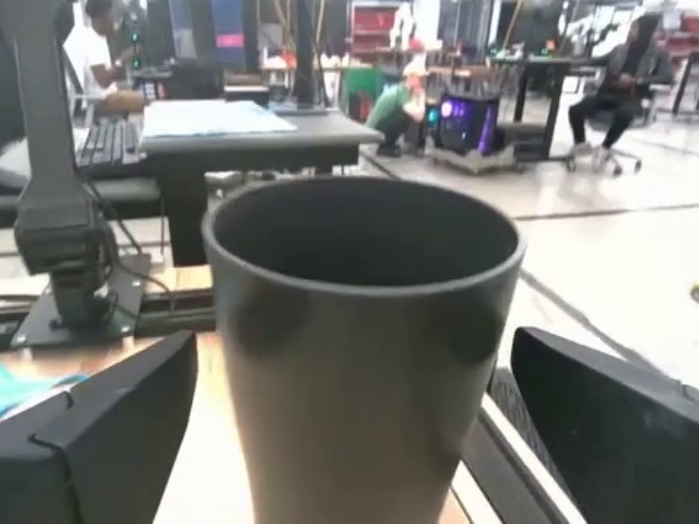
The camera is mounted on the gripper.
Of the two, pixel (653, 271) and pixel (382, 280), which is closest to the camera?
=> Pixel (382, 280).
Check whether pixel (635, 76) lies at a greater depth than pixel (252, 230). (Y/N)
=> Y.
distance from pixel (653, 271) to pixel (300, 265)? In m, please.
=> Roughly 3.30 meters.
the depth at pixel (578, 115)? In m, please.
=> Roughly 4.42 meters.
distance from pixel (635, 76) to pixel (382, 280)? In m, please.
=> Roughly 4.99 meters.
Pixel (507, 50) is how far from the camera? In m, please.
=> Roughly 4.67 meters.
How distant is pixel (507, 50) from pixel (578, 115)? In m, please.
=> Roughly 0.94 meters.
depth from camera for pixel (300, 265)
In m, please.
=> Roughly 0.15 meters.
